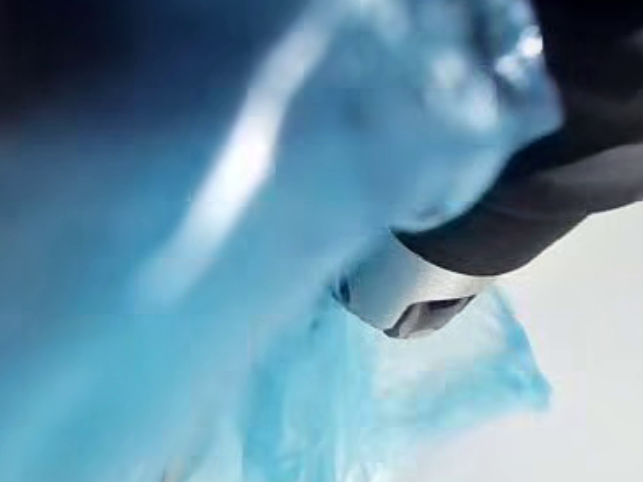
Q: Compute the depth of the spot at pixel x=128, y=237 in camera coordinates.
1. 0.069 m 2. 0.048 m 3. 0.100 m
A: 1
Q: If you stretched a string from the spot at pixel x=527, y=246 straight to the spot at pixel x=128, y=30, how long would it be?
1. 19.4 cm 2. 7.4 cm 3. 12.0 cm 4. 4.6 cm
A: 2
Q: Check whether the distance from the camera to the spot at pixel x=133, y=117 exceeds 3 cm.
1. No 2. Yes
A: 2
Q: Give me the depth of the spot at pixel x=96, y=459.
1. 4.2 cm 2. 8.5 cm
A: 2
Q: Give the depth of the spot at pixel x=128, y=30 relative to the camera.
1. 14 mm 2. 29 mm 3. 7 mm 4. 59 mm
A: 4
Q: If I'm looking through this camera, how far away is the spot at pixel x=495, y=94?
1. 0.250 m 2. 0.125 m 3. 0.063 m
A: 3
